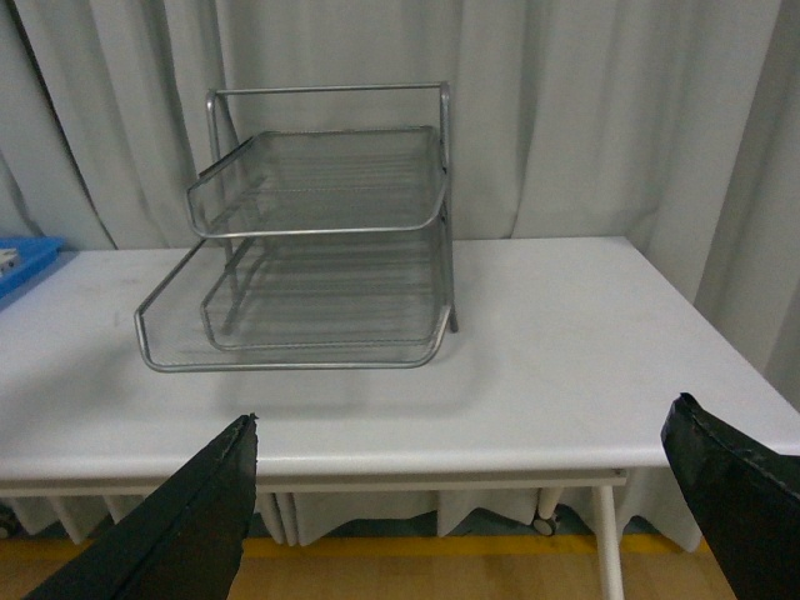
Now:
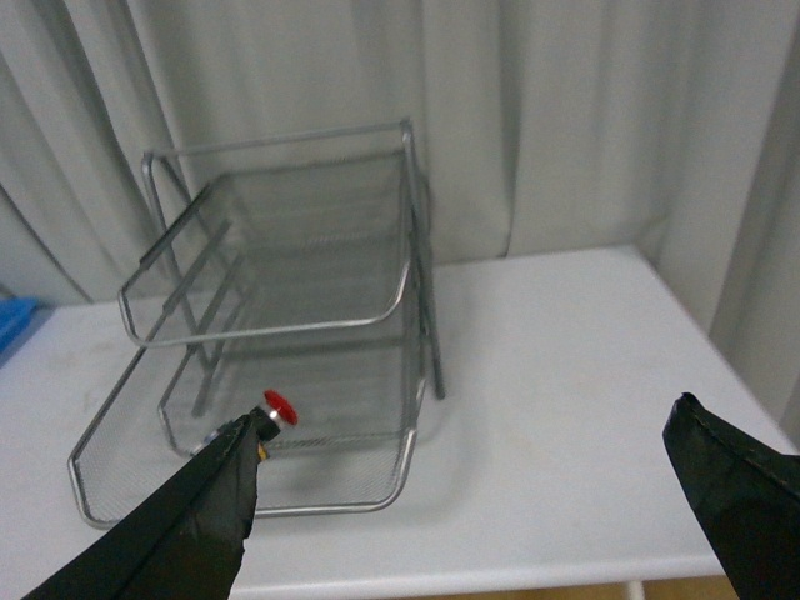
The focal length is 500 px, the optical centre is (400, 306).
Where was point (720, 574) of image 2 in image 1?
on the gripper
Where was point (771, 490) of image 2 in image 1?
on the gripper
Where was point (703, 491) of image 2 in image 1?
on the gripper
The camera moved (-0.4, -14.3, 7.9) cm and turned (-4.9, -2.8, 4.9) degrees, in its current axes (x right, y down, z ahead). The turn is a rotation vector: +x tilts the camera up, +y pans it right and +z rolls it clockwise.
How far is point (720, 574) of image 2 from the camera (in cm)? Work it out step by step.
In image 1: it moves with the camera, so can't triangulate
Depth by eye ≈ 7.8 cm
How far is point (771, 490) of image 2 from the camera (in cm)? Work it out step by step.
In image 1: it moves with the camera, so can't triangulate
Depth by eye ≈ 7.1 cm
